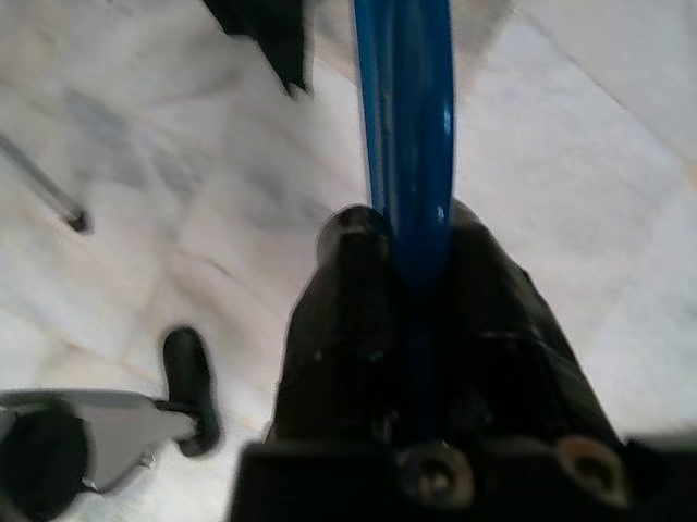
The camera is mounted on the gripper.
From point (601,35), how far is point (65,324)?
a) 44.2 cm b) 91.3 cm
Answer: b
Range to point (554,16)?
a) 96.1 cm b) 63.4 cm
Answer: b
What is the depth value of point (610,45)?
a) 30.3 cm b) 130.7 cm c) 271.6 cm d) 62.9 cm
Answer: d
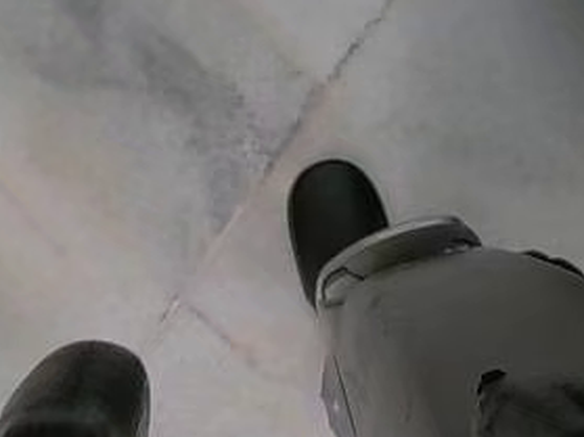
From point (26,7), how far is point (310,47)?
a) 10.2 cm b) 84.4 cm c) 41.7 cm d) 20.6 cm
Answer: d
Range to point (310,47)?
a) 61.8 cm b) 89.9 cm
Answer: a
What is the depth value of point (551,396)?
a) 5.5 cm b) 9.1 cm
Answer: b
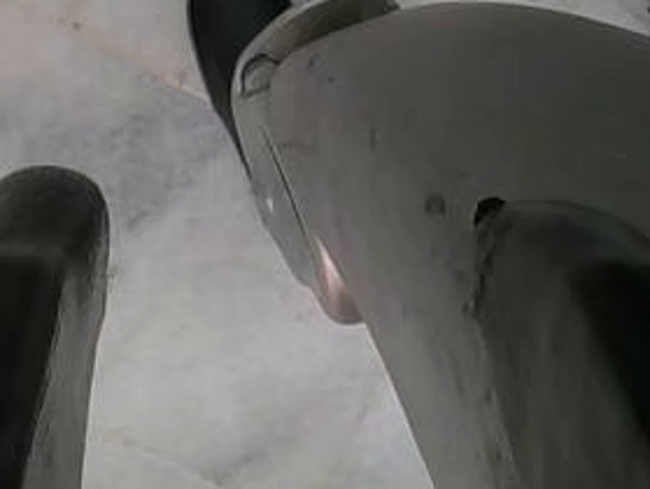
From point (285,410), how far is point (189,17)?
a) 28.9 cm b) 54.3 cm c) 191.5 cm d) 102.0 cm
Answer: a
Range to point (285,410)?
a) 69.7 cm b) 34.9 cm
Answer: a
What is the depth value of point (236,196)?
a) 115.8 cm b) 64.3 cm
Answer: b
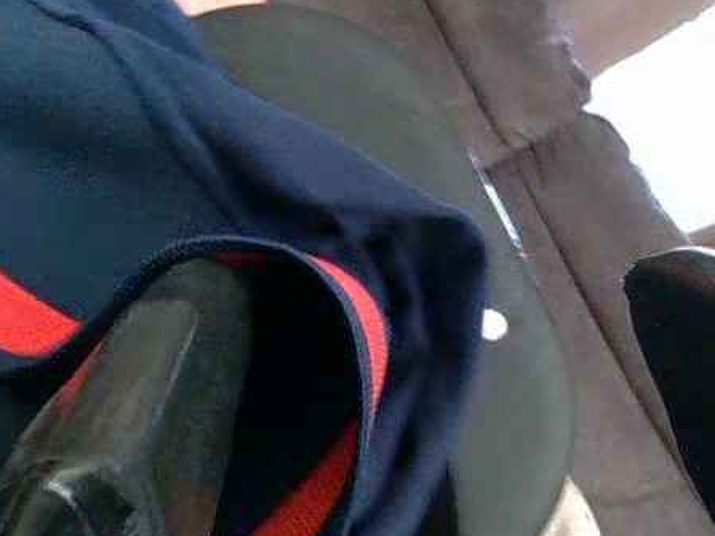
From the striped hem at (360,373), how far is point (40,320)?
a) 3.6 cm b) 5.2 cm
Answer: b
Range to the striped hem at (360,373)?
a) 8.5 cm b) 4.7 cm c) 2.6 cm
Answer: a
What is the depth value of point (349,306)?
a) 5.0 cm b) 8.6 cm
Answer: b
